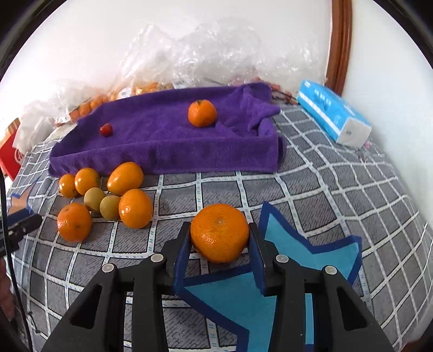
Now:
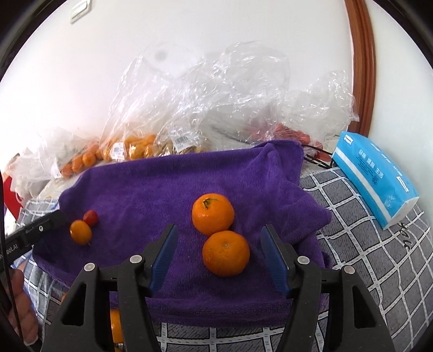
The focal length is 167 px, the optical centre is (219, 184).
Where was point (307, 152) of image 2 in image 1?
[276, 95]
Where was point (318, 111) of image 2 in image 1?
[289, 70]
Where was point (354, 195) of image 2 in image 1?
[309, 118]
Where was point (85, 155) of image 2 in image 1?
[93, 101]
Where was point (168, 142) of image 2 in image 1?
[169, 84]
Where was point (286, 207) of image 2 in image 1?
[252, 109]
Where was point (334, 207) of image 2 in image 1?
[292, 123]
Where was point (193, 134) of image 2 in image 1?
[190, 77]
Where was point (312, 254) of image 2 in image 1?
[267, 129]
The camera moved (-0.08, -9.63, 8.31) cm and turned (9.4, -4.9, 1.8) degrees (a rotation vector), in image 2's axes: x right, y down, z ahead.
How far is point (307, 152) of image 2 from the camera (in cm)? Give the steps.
Match in image 1: (276, 95)
Lens distortion: too large to triangulate
Depth by eye ≈ 26.3 cm
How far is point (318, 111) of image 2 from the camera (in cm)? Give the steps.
Match in image 1: (289, 70)
Lens distortion: too large to triangulate
Depth by eye ≈ 28.6 cm
